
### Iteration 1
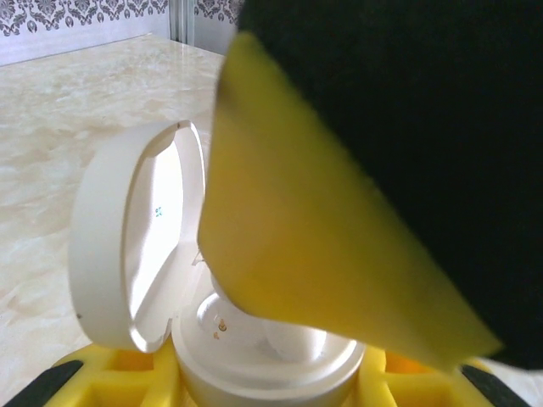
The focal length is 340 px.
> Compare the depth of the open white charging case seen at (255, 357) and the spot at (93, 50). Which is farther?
the spot at (93, 50)
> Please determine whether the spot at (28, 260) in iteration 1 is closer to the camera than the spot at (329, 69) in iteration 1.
no

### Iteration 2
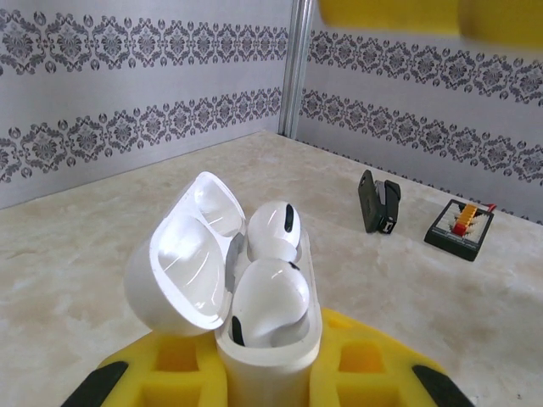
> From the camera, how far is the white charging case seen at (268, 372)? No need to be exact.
6 centimetres
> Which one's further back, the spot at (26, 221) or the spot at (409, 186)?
the spot at (409, 186)
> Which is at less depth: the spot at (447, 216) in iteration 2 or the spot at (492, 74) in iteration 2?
the spot at (447, 216) in iteration 2
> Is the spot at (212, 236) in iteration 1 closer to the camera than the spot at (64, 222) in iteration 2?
yes
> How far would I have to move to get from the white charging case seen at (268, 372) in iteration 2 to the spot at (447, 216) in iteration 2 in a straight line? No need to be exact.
54 centimetres
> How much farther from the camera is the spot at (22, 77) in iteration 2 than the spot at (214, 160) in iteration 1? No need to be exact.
38 centimetres
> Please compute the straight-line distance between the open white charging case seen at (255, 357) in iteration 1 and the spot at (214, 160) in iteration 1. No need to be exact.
4 centimetres
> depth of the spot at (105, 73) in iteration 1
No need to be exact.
47 centimetres
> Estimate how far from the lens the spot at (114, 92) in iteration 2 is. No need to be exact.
51 centimetres
